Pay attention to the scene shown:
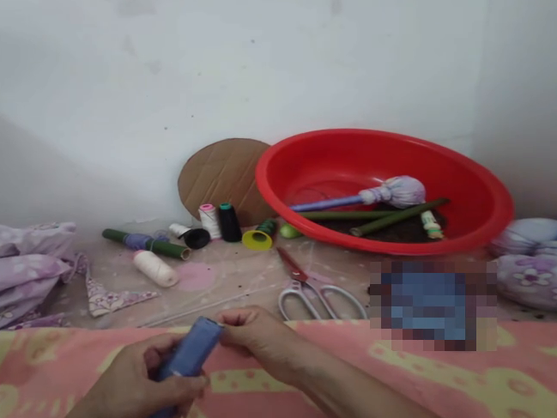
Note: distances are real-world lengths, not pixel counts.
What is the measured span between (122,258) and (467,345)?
567 millimetres

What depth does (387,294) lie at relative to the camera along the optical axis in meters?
0.426

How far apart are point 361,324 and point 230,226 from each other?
0.320 metres

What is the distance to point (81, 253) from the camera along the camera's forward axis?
53.4 centimetres

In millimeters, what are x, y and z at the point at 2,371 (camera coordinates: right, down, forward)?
(-334, 276, 249)

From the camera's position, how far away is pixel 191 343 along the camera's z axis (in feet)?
0.748

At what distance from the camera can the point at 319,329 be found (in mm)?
366

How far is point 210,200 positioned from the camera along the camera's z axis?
62.4cm

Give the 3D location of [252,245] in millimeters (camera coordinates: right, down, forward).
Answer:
(-57, 100, 578)

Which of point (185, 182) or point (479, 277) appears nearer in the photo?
point (479, 277)

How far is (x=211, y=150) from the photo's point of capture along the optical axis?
58.4 centimetres

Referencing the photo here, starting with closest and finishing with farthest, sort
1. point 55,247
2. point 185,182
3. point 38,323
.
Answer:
point 38,323 < point 55,247 < point 185,182

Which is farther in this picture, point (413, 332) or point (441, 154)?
point (441, 154)

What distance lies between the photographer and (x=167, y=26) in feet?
2.251

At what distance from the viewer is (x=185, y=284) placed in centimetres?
46.9

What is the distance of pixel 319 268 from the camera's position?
0.532 metres

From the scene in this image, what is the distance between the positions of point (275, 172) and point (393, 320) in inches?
14.37

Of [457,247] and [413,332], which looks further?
[457,247]

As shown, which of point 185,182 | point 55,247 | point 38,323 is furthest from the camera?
point 185,182

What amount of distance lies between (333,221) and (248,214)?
19.3 centimetres

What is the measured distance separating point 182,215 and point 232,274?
28.5 cm

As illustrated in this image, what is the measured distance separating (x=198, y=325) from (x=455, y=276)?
1.162 feet

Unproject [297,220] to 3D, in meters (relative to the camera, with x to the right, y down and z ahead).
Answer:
(0.024, 0.025, 0.474)
